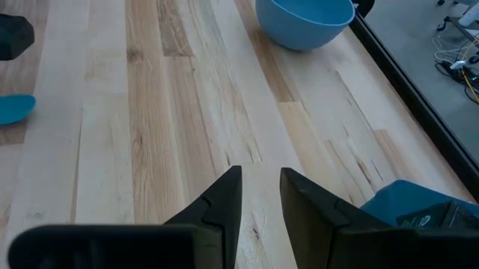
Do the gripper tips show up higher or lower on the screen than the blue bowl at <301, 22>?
lower

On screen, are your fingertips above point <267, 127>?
no

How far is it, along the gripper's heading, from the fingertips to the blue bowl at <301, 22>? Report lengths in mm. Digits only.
250

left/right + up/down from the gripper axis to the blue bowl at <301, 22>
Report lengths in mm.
right 69, up 83

